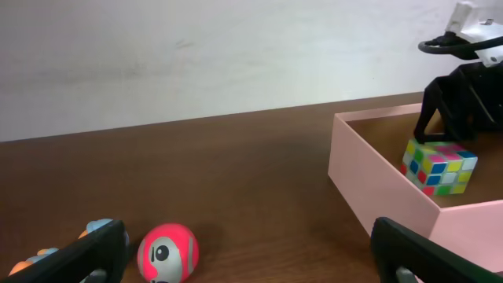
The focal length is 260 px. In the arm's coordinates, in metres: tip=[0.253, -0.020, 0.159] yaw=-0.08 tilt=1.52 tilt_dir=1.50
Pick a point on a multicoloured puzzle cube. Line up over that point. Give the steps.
Multicoloured puzzle cube: pixel (438, 163)
Where the gripper would land: below the image
Offset right in the image ≈ 0.217 m
Offset up in the image ≈ 0.187 m
Image right, in the arm's axes = (cos(yaw), sin(yaw)) = (cos(-0.08), sin(-0.08)) = (0.997, -0.080)
Image up, in the arm's axes = (-sin(yaw), cos(yaw)) = (0.080, 0.997)
Move = offset right · image right + offset up · image up = 0.217 · (0.997, -0.080) + 0.187 · (0.080, 0.997) = (0.231, 0.169) m
Target = tip + move = (0.253, -0.020) + (0.231, 0.169) = (0.484, 0.149) m
Distance to move = √(0.231² + 0.169²) = 0.286 m
Lined up already (within 0.02 m)? 0.286 ≥ 0.02, so no
